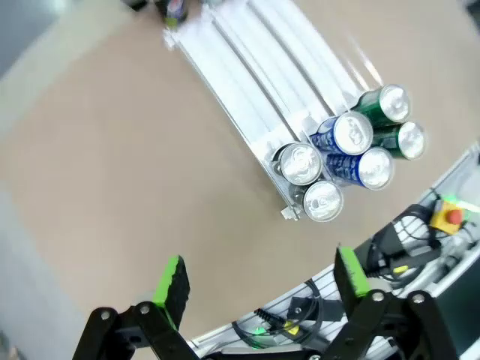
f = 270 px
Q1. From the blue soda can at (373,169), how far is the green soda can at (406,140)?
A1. 2.5 inches

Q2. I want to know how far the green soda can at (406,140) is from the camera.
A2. 11.9 inches

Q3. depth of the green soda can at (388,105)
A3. 11.8 inches

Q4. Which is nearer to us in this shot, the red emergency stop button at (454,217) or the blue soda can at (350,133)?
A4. the blue soda can

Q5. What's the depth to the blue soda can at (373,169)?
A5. 12.0 inches

